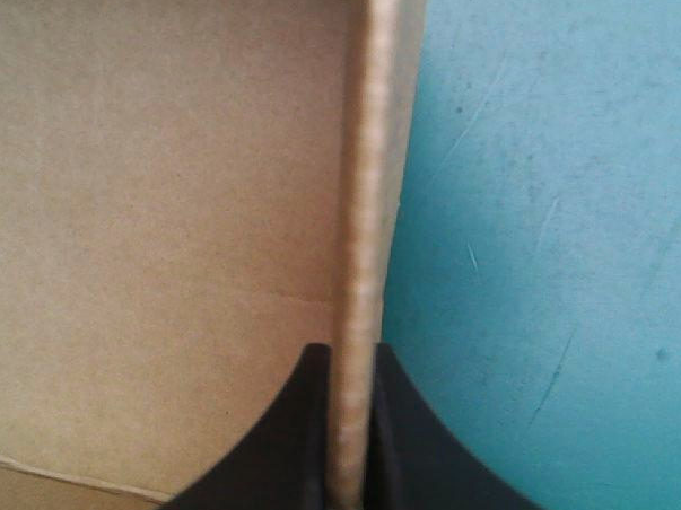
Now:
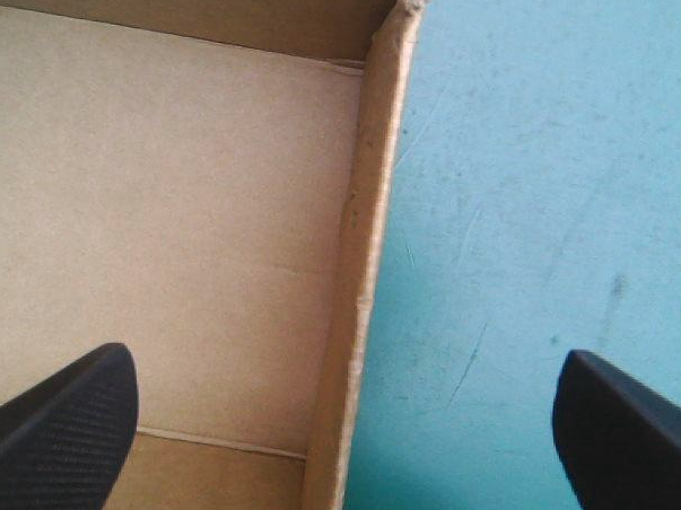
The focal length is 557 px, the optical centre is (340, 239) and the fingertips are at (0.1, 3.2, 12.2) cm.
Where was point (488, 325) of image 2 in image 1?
[574, 336]
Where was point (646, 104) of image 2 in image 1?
out of view
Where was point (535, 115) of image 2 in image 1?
[628, 76]
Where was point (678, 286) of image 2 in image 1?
out of view
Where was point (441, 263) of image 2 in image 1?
[511, 264]
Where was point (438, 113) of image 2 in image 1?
[500, 83]
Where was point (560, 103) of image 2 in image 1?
[661, 57]
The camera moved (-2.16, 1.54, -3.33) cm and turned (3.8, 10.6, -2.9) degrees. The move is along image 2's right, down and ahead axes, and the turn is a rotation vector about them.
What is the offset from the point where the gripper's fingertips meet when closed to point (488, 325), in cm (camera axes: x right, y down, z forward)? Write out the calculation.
In image 1: (574, 336)
Lens distortion: small
Corrected for the turn = (574, 336) rotated by (-3.8, -10.6, 2.9) degrees = (457, 377)
Shift in y = 377 − 325 = 52 px
Pixels from centre = 377 − 239 = 138 px
Depth = (focal length × move down − pixels from centre × move ahead) / shift = (557 × 1.54 − 138 × (-3.33)) / 52 = (857.78 − (-459.54)) / 52 = 1317.32 / 52 = 25.3 cm
Right of the camera = (x − centre x) × depth / focal length = (488 − 340) × 25.3 / 557 = 6.7 cm
Down from the camera = (y − centre y) × depth / focal length = (325 − 239) × 25.3 / 557 = 3.9 cm
Offset = (right, down, depth) − fingertips = (6.7, 3.9, 25.3) − (0.1, 3.2, 12.2) = (6.6, 0.7, 13.1) cm
Would closing now pinch that exact spot? no
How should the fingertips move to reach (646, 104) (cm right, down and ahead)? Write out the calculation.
In image 1: out of view, so can't triangulate
Estimated depth ≈ 25.2 cm
Right of the camera ≈ 13.7 cm
Down from the camera ≈ -6.0 cm
Offset = (right, down, depth) − fingertips = (13.7, -6.0, 25.2) − (0.1, 3.2, 12.2) = (13.6, -9.2, 13.0) cm
Would closing now pinch that exact spot? no
